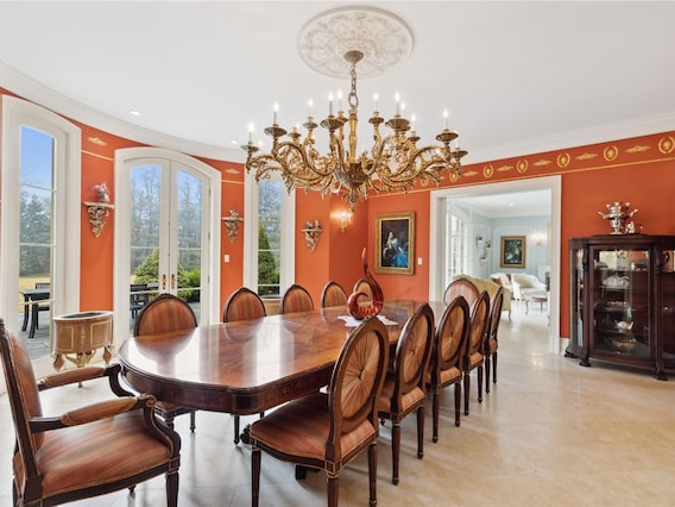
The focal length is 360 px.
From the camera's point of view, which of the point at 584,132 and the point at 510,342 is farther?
the point at 510,342

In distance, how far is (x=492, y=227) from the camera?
1131 centimetres

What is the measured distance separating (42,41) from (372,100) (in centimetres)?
256

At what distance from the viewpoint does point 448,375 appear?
102 inches

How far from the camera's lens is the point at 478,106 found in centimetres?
354

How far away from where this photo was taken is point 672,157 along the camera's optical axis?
3.87m

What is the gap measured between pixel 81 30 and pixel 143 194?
7.70ft

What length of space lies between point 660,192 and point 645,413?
7.94 ft

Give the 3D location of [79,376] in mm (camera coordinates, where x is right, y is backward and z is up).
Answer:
(-1261, -1773, -600)

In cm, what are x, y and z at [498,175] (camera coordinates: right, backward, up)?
(223, -505, 108)

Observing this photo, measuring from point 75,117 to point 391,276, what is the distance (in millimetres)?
4769

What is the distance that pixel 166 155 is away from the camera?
468 cm

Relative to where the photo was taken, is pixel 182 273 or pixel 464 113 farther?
pixel 182 273

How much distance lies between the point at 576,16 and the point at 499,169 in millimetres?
2969

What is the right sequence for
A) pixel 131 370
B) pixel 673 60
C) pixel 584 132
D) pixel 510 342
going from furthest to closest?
pixel 510 342, pixel 584 132, pixel 673 60, pixel 131 370

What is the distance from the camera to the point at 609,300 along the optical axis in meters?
4.15

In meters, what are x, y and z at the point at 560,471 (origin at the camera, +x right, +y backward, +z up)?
(1.30, -2.13, -1.28)

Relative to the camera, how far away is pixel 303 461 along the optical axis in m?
1.60

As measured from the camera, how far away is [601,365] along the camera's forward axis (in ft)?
13.6

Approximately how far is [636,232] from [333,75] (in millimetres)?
3710

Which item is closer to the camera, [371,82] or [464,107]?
[371,82]

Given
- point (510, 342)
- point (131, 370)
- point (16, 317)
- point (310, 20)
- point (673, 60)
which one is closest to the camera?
point (131, 370)

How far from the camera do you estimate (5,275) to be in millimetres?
3087
